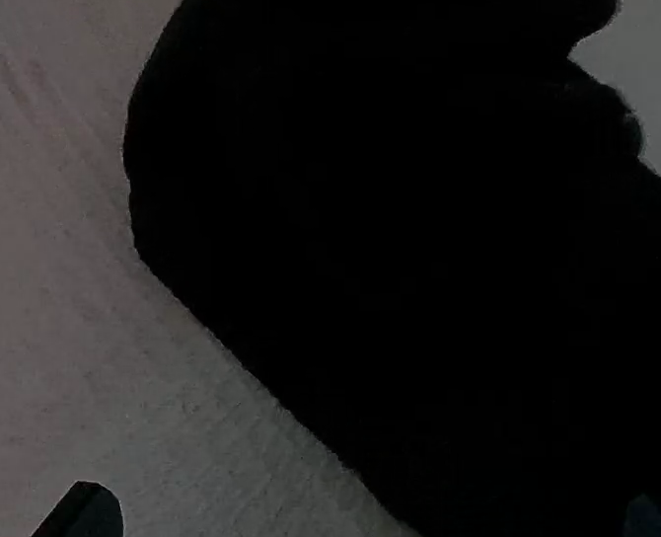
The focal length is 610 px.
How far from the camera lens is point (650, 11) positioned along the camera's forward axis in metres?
0.332

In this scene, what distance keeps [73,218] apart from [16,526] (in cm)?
11.2

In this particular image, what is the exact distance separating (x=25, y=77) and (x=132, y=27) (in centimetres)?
5.4

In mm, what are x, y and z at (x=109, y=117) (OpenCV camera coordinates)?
(-92, -63, 236)

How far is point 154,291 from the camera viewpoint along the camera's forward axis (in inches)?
8.05

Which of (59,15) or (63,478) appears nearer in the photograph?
(63,478)

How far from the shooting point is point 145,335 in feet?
0.645

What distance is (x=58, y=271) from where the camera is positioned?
20.3 centimetres

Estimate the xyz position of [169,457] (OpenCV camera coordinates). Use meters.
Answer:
(-0.051, 0.058, 0.178)

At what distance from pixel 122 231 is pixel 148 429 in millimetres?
75

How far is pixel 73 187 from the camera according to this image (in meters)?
0.220

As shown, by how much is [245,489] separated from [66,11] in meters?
0.209

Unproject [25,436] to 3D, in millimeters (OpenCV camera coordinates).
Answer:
(-100, 52, 174)

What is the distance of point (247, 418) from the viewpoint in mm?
187

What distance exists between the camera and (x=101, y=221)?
8.48 inches

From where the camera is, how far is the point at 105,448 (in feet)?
0.577

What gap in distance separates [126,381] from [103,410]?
0.040 ft

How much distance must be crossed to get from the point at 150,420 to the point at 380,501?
0.077m

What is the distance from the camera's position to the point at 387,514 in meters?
0.176
